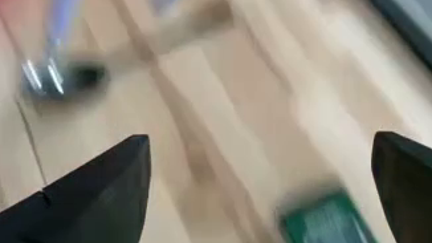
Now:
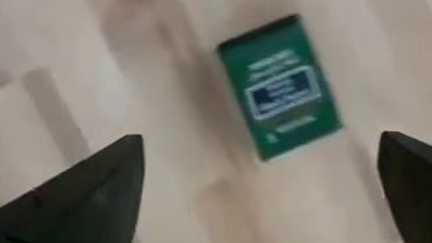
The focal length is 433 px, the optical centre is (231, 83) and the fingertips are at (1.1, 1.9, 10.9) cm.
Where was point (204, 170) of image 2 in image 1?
out of view
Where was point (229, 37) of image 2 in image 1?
[285, 212]
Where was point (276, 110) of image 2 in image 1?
out of view
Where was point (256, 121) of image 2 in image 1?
out of view
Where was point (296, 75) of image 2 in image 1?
[346, 230]
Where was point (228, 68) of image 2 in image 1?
[287, 233]
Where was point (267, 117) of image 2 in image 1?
out of view
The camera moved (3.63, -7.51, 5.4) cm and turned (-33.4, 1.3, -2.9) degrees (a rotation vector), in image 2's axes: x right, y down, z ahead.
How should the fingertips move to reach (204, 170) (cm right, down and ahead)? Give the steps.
In image 1: out of view, so can't triangulate
Estimated depth ≈ 30.7 cm
Right of the camera = (x − centre x) × depth / focal length = (204 − 231) × 30.7 / 433 = -1.9 cm
Down from the camera = (y − centre y) × depth / focal length = (170 − 83) × 30.7 / 433 = 6.2 cm
From the fingertips = (right, down, depth) − fingertips = (-1.9, 6.2, 30.7) − (1.1, 1.9, 10.9) = (-3.0, 4.3, 19.8) cm
Between the fingers? no
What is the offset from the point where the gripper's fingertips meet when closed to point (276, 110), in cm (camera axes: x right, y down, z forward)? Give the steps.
In image 1: out of view, so can't triangulate
Estimated depth ≈ 27.6 cm
Right of the camera = (x − centre x) × depth / focal length = (276 − 231) × 27.6 / 433 = 2.9 cm
Down from the camera = (y − centre y) × depth / focal length = (110 − 83) × 27.6 / 433 = 1.7 cm
From the fingertips = (right, down, depth) − fingertips = (2.9, 1.7, 27.6) − (1.1, 1.9, 10.9) = (1.8, -0.2, 16.7) cm
Between the fingers? no
